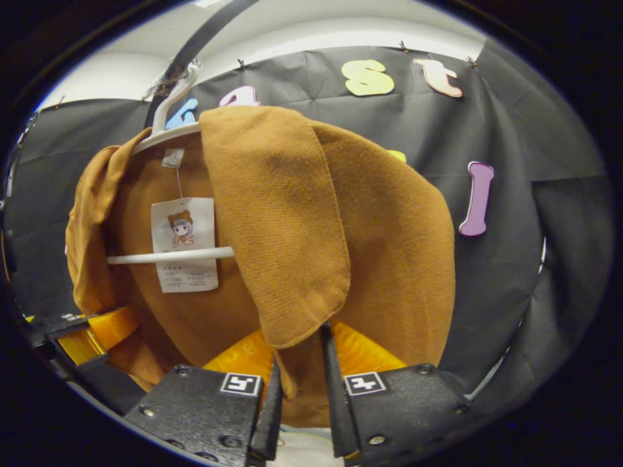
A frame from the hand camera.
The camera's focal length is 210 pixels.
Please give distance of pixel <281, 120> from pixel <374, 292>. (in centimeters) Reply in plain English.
The distance is about 12.0 cm.

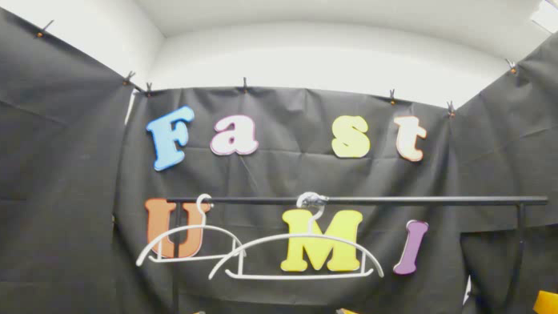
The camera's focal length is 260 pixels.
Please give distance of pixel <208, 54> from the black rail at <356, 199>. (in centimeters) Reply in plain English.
The distance is about 245.3 cm.

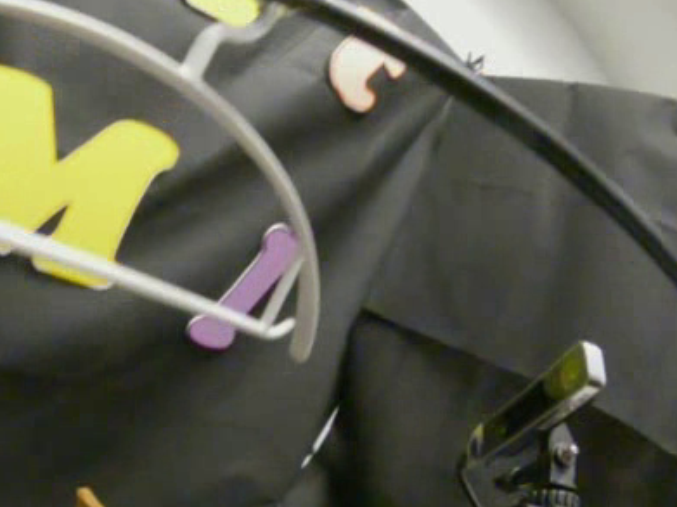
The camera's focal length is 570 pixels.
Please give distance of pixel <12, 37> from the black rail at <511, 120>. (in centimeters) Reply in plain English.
The distance is about 69.1 cm.

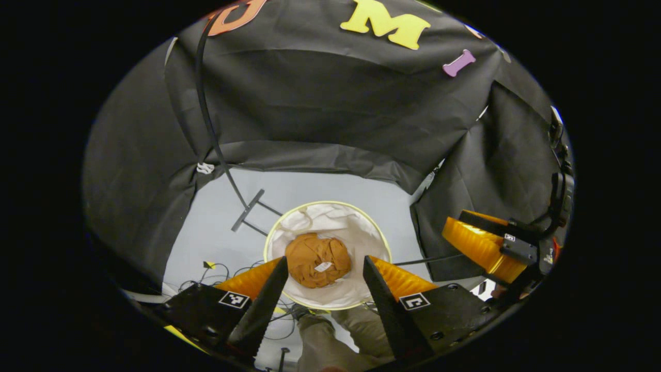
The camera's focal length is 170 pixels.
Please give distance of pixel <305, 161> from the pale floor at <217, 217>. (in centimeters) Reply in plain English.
The distance is about 70.1 cm.

